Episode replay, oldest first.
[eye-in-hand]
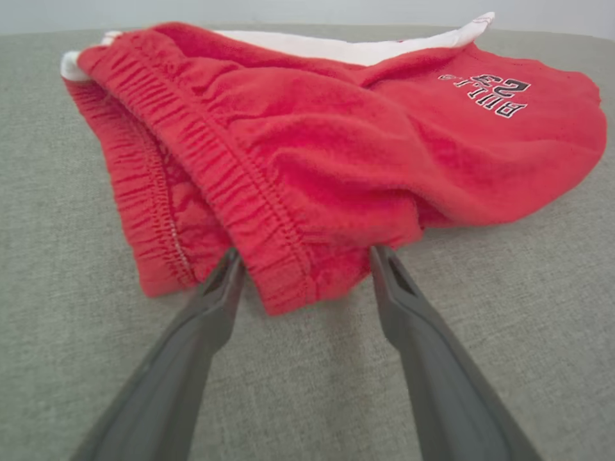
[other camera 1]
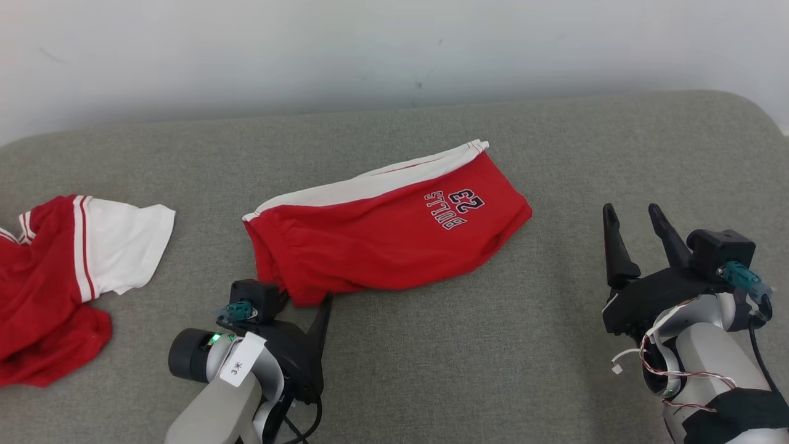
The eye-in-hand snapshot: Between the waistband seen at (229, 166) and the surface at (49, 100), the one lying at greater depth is the surface at (49, 100).
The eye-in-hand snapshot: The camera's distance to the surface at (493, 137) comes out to one hundred fifty-seven millimetres.
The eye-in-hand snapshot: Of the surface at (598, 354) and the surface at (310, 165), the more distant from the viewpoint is the surface at (598, 354).
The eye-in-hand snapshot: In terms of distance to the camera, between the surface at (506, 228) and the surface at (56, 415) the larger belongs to the surface at (506, 228).
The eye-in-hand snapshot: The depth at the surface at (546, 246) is one hundred fifty-one millimetres.
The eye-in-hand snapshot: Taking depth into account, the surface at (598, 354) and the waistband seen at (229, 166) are one hundred sixty-five millimetres apart.
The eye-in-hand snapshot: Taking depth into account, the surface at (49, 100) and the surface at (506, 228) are two hundred forty-three millimetres apart.
